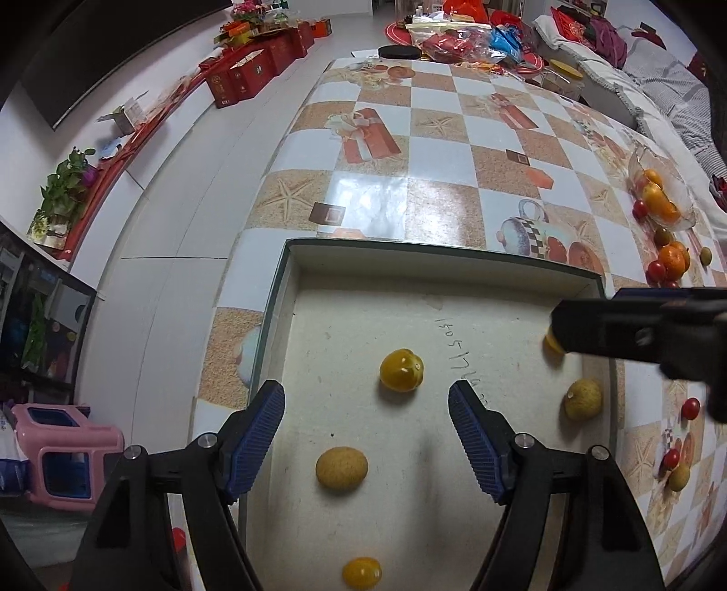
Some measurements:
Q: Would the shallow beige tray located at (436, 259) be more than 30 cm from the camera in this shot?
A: No
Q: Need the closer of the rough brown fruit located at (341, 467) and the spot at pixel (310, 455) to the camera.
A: Should be the rough brown fruit located at (341, 467).
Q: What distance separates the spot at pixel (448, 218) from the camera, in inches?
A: Looks like 7.9 in.
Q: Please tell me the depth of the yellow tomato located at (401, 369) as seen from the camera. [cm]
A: Close to 13.8 cm.
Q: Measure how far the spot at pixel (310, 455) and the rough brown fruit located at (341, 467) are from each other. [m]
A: Close to 0.031 m.
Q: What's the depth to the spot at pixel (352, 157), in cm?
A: Looks like 22.6 cm.
